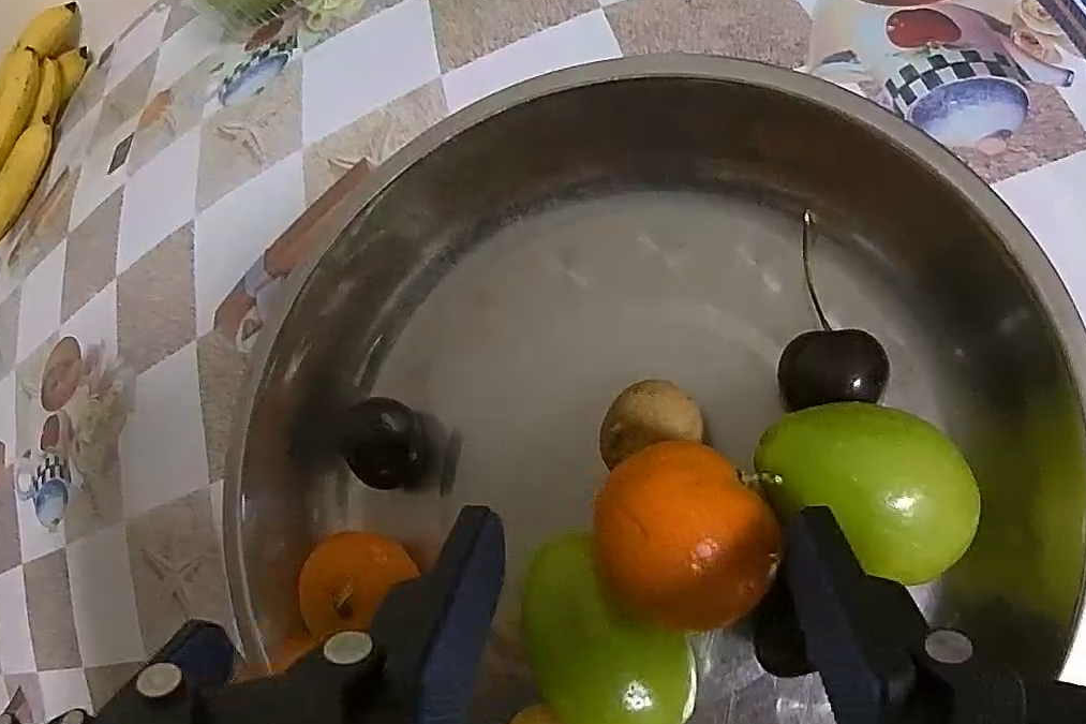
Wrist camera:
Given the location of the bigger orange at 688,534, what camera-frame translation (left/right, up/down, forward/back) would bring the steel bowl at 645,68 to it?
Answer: right by 8 millimeters, down by 113 millimeters and back by 50 millimeters
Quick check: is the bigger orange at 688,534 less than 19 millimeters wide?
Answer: no
